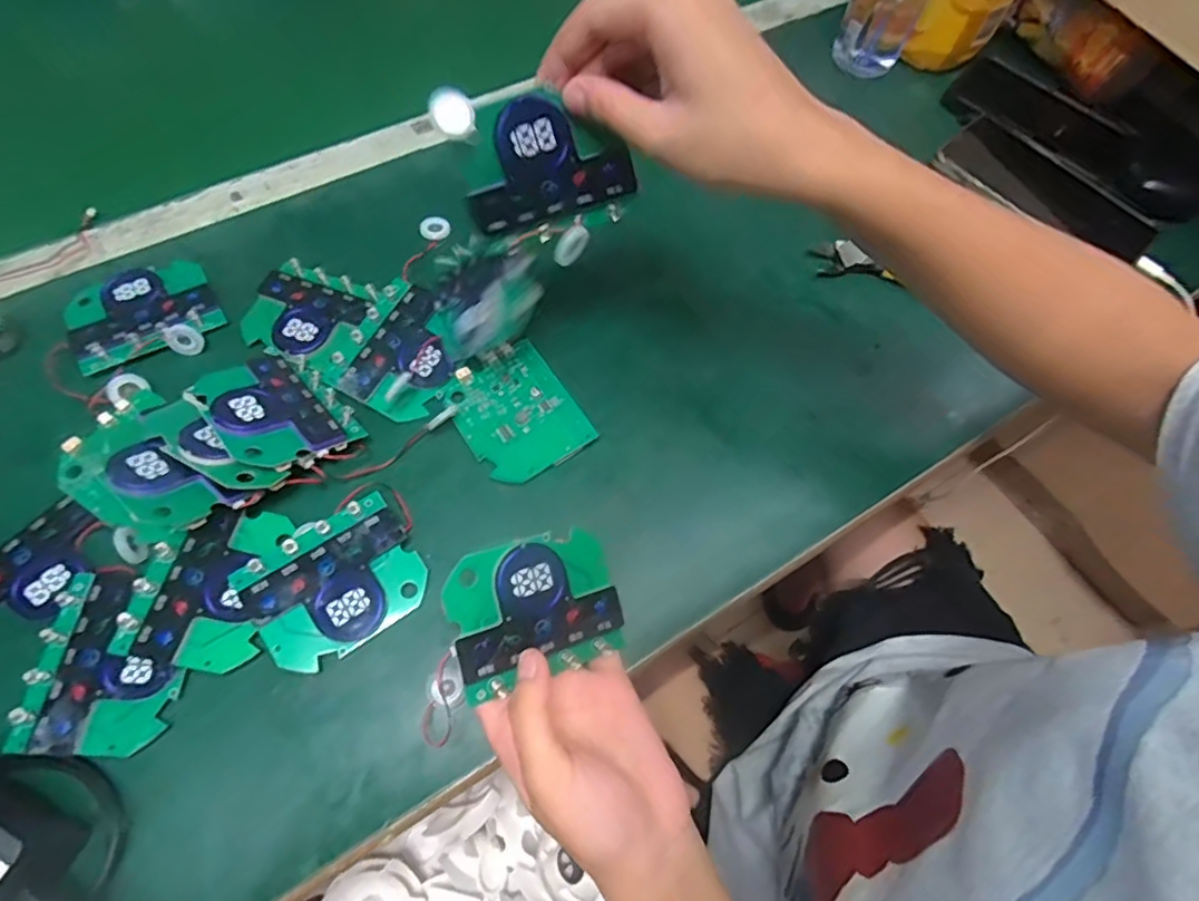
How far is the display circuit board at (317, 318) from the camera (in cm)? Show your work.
Edge pixels: (257, 292), (367, 341)
True size ≈ 7.7 cm
Size in the image = √((367 − 257)² + (341 − 292)²) = 120 px
Focal length ≈ 630 px
Depth = focal length × true size / size in the image = 630 × 7.7 / 120 = 40.4 cm
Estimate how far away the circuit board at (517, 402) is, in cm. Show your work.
Edge pixels: (479, 364), (554, 467)
True size ≈ 7.6 cm
Size in the image = √((554 − 479)² + (467 − 364)²) = 127 px
Depth = focal length × true size / size in the image = 630 × 7.6 / 127 = 37.7 cm
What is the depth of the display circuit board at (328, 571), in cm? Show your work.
Edge pixels: (245, 610), (401, 518)
True size ≈ 9.4 cm
Size in the image = √((401 − 245)² + (610 − 518)²) = 181 px
Depth = focal length × true size / size in the image = 630 × 9.4 / 181 = 32.7 cm
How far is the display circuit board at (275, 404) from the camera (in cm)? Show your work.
Edge pixels: (184, 392), (365, 434)
True size ≈ 10.5 cm
Size in the image = √((365 − 184)² + (434 − 392)²) = 186 px
Depth = focal length × true size / size in the image = 630 × 10.5 / 186 = 35.6 cm
